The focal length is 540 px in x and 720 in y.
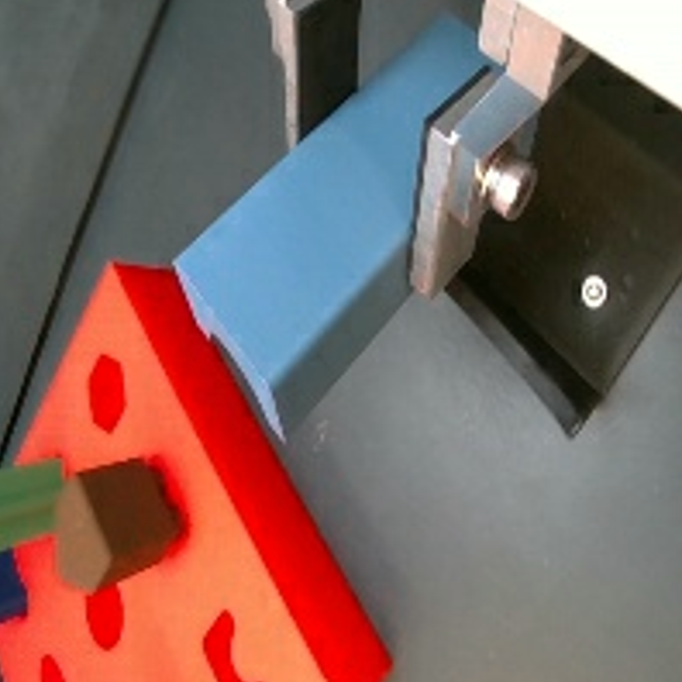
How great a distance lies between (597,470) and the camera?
0.769 feet

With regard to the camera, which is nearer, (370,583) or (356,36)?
(356,36)

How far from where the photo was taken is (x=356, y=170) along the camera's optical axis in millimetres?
153

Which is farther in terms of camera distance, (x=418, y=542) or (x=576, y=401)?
(x=418, y=542)

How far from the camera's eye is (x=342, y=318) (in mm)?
137

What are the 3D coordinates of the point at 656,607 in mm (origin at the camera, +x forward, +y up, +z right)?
(224, -82, 130)

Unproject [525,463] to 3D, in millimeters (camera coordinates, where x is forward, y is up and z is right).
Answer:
(250, -42, 85)

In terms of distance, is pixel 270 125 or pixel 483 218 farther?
pixel 270 125

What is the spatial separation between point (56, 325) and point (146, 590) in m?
0.21

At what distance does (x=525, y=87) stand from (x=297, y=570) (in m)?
0.22

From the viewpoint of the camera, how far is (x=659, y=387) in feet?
0.73

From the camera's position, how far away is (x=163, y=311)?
0.33m

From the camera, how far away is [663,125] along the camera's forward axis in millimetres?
205

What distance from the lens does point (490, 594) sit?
0.848ft

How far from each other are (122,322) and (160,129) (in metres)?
0.12

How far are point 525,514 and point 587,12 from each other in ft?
0.70

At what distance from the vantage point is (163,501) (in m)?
0.30

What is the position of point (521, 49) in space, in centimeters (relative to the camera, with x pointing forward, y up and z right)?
(10.7, 4.4, 3.7)

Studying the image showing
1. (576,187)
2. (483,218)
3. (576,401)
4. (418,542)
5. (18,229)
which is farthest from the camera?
(18,229)

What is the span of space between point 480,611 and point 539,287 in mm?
119

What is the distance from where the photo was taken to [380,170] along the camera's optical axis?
0.15 m

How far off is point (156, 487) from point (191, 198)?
0.15 meters

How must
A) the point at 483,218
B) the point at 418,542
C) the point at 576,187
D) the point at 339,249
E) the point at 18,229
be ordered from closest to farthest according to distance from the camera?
the point at 339,249
the point at 576,187
the point at 483,218
the point at 418,542
the point at 18,229
